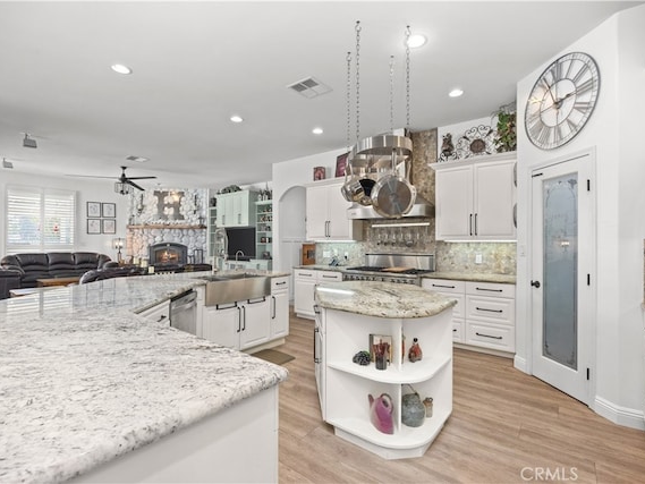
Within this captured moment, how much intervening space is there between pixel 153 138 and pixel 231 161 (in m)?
1.64

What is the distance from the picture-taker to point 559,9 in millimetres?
2195

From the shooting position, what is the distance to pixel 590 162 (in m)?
2.42

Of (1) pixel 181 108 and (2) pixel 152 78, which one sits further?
(1) pixel 181 108

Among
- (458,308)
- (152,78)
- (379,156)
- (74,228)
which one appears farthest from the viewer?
(74,228)

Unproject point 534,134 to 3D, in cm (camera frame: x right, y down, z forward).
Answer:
(199, -101, 297)

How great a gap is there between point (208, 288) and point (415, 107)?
10.2 ft

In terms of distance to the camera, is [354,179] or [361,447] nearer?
[361,447]

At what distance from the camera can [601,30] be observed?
2342 mm

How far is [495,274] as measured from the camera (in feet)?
13.0

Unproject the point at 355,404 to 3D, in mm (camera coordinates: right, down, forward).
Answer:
(222, 1082, 2162)

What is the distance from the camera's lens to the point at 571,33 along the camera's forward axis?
8.02 ft

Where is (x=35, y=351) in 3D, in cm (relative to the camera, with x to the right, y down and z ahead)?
(-96, 37, 112)

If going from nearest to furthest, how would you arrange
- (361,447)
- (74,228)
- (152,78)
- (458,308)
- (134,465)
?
(134,465)
(361,447)
(152,78)
(458,308)
(74,228)

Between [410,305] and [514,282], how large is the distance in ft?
6.82

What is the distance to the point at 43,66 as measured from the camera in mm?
2988

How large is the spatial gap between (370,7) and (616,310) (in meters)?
2.72

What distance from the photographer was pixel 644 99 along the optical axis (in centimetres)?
216

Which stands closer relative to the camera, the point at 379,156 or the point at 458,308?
the point at 379,156

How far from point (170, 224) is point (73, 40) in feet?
25.1

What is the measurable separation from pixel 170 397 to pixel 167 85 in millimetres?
3446

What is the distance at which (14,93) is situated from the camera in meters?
3.52

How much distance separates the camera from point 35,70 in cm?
307
